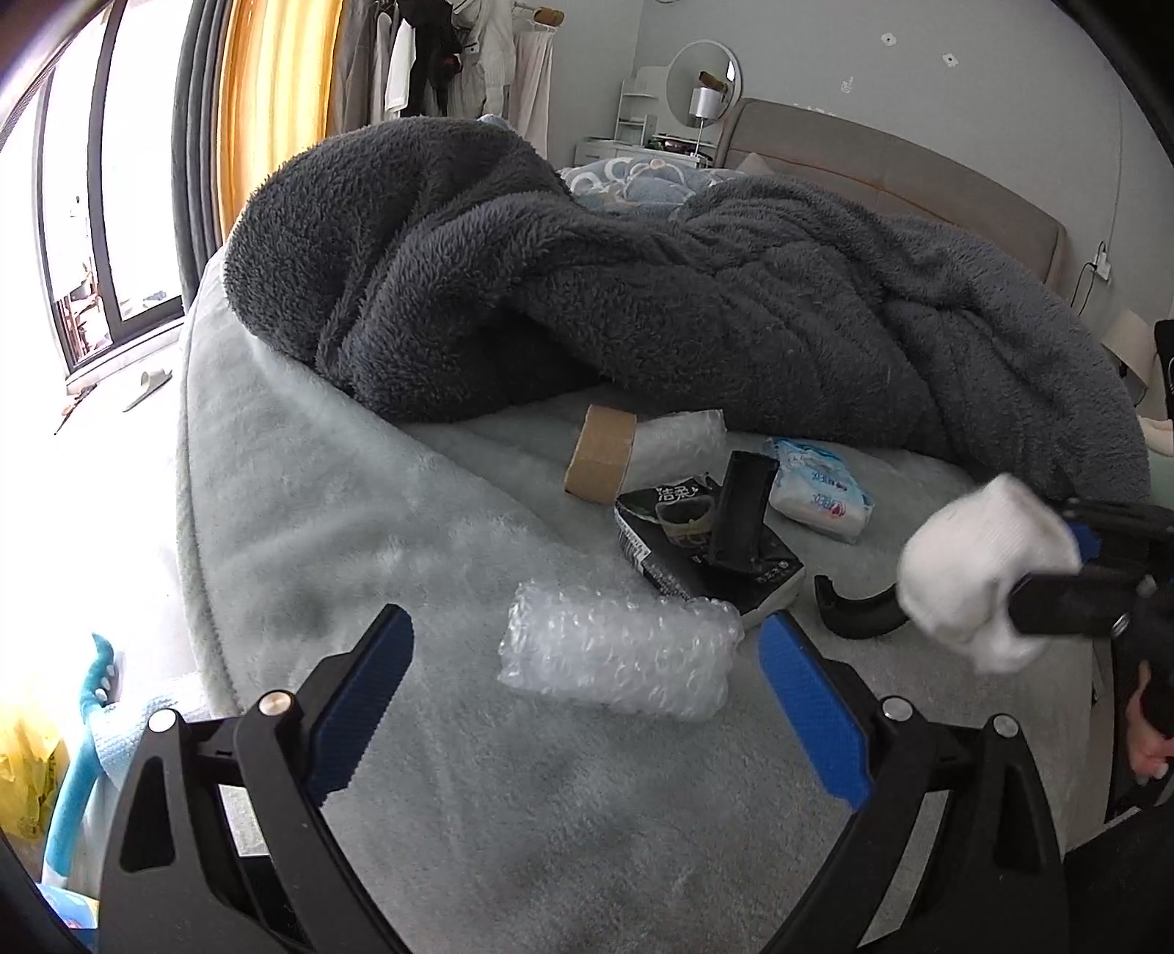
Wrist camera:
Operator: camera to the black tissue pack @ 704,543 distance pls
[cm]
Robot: 17.3
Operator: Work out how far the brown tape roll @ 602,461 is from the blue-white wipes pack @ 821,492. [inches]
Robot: 4.4
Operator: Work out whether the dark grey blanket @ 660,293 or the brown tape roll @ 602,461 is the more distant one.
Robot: dark grey blanket
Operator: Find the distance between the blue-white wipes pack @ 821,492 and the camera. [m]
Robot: 0.199
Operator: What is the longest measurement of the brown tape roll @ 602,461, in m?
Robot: 0.041
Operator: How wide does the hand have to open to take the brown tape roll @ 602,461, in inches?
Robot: 0.9
